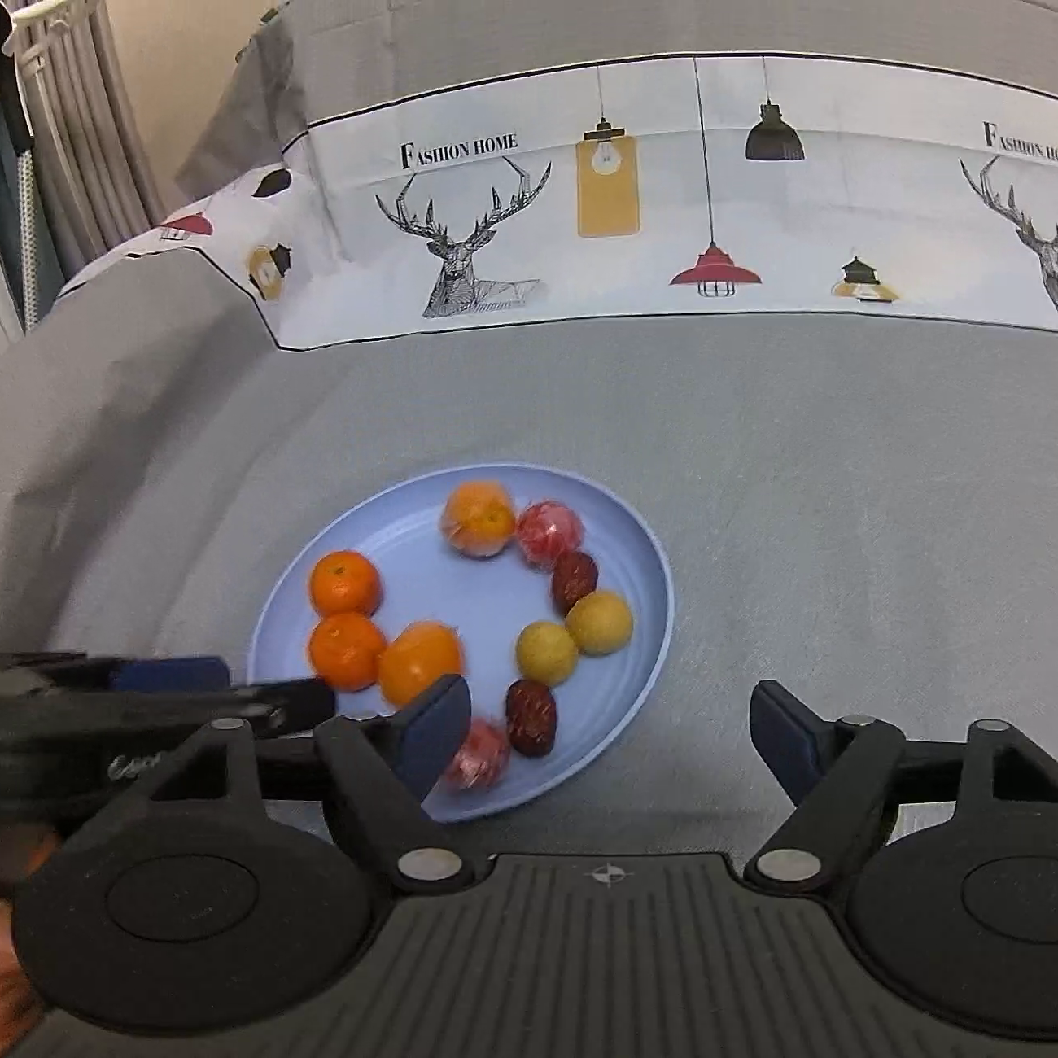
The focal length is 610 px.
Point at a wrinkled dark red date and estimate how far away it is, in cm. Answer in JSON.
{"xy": [532, 710], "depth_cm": 23.2}
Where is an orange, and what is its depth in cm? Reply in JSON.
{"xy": [428, 648], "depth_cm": 24.4}
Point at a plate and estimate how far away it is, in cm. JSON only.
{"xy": [496, 596], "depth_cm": 30.0}
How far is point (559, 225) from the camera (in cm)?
54.8
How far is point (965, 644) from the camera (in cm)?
24.4
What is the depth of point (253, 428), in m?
0.440
